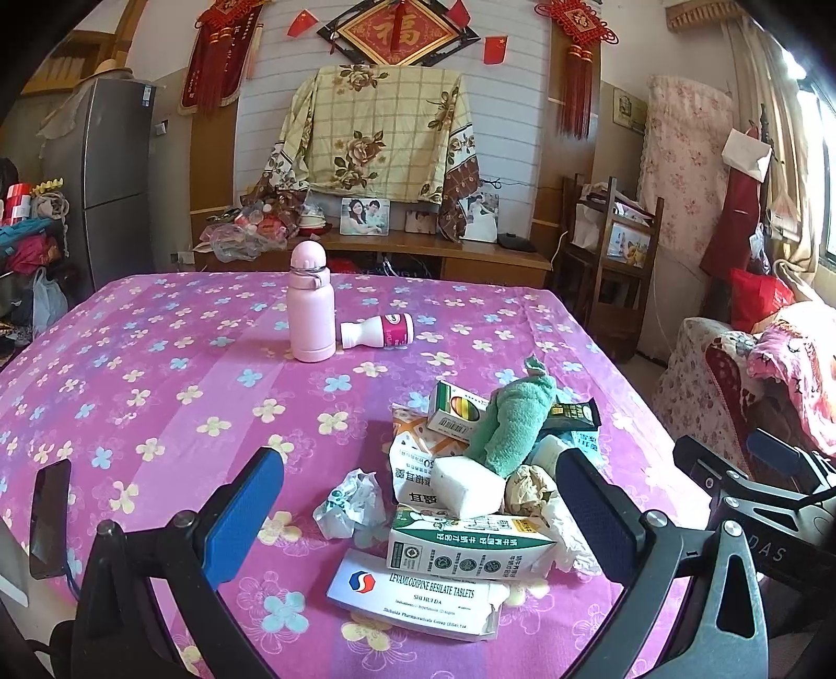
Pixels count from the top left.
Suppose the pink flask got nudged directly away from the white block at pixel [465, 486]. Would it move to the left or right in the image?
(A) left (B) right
(A)
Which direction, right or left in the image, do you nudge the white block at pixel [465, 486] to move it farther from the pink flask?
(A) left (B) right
(B)
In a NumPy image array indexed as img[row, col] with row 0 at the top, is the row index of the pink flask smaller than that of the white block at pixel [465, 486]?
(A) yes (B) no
(A)
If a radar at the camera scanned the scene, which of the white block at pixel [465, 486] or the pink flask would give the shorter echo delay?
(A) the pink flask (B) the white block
(B)
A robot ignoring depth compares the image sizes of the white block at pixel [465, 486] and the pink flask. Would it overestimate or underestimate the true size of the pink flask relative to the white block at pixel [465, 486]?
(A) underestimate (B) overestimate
(A)
